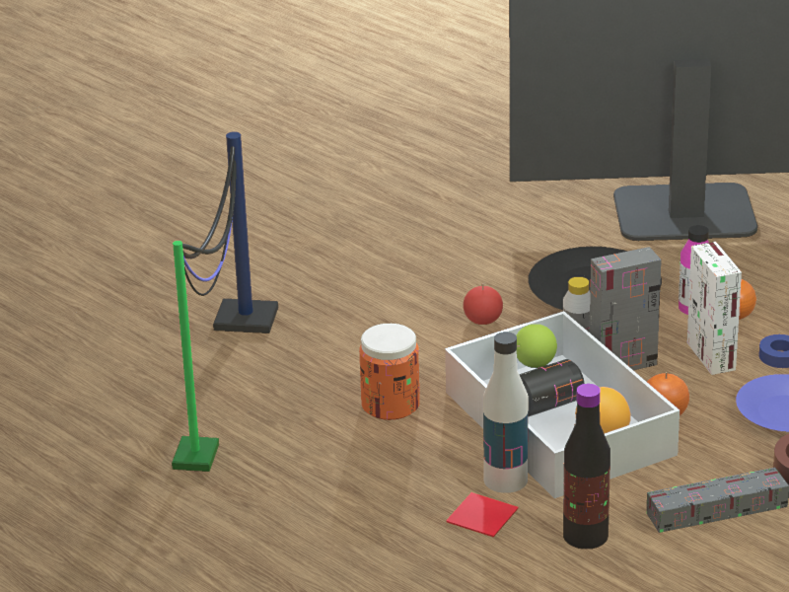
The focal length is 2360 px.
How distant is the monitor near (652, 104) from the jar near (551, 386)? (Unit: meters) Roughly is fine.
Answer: approximately 0.6 metres
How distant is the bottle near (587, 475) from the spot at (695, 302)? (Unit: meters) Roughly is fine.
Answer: approximately 0.5 metres
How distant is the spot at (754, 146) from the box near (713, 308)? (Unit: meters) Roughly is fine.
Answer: approximately 0.5 metres
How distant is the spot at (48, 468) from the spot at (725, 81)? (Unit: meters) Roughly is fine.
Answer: approximately 1.2 metres
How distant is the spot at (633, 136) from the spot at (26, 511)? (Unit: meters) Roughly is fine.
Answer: approximately 1.2 metres
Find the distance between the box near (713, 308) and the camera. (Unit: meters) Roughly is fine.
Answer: approximately 3.4 metres
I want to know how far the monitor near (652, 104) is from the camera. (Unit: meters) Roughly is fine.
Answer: approximately 3.7 metres
